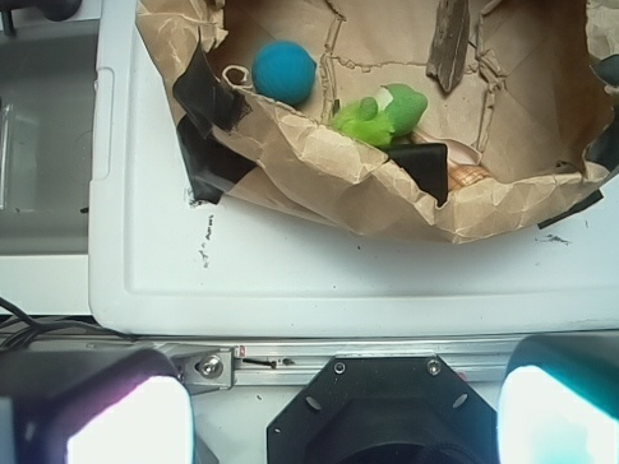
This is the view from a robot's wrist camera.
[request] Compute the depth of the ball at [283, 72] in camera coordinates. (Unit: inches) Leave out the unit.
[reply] 10.2
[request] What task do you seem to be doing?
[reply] I may be about to pick an item out of the brown paper container or put one in, but the gripper isn't visibly holding anything yet.
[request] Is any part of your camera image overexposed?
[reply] Yes, the bright areas in the two lower corners are washed out to white.
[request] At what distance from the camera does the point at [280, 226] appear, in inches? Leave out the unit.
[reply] 10.8
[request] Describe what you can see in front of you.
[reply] A brown paper bag or paper-lined container held with black tape sits on a white surface, with a blue ball, a fuzzy green toy, a piece of wood, a black object and what look like shells inside. A grey area is visible to the left, and dark gripper parts with brightly lit tips and a metal rail are at the bottom.
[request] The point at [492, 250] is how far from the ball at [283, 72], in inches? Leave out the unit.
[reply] 6.9
